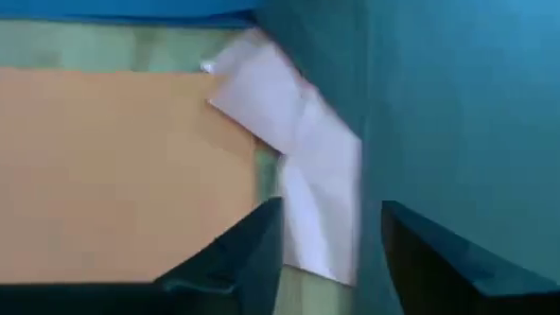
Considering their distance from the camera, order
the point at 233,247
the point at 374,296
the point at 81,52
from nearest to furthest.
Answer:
1. the point at 233,247
2. the point at 374,296
3. the point at 81,52

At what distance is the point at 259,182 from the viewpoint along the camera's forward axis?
16.1 cm

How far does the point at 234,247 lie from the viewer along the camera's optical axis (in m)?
0.070

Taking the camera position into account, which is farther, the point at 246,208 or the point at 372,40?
the point at 372,40

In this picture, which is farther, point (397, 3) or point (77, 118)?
point (397, 3)

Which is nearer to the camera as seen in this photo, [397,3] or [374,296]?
[374,296]

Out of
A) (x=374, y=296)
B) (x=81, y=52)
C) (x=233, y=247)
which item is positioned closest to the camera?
(x=233, y=247)

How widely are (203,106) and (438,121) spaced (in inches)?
5.00

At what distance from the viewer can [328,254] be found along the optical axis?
14.9cm

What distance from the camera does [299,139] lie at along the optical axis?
0.173 metres

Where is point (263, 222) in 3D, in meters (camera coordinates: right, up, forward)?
(-0.004, -0.016, 0.084)

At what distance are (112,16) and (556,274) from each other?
26.5 cm

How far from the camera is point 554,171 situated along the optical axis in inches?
6.95

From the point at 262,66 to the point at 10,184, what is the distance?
0.128m

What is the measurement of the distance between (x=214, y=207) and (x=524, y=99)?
191 millimetres

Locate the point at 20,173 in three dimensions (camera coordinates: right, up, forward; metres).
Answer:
(-0.111, -0.007, 0.153)

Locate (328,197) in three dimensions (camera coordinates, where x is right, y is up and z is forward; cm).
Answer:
(2.3, -1.9, 16.0)

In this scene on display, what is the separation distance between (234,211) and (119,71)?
9.7 cm

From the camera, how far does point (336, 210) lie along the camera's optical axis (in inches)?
6.23

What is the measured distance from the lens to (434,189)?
16.6 cm

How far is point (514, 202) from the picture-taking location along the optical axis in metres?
0.167

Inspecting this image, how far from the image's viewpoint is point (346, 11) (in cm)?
21.3

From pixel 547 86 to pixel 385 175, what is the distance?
13.2cm
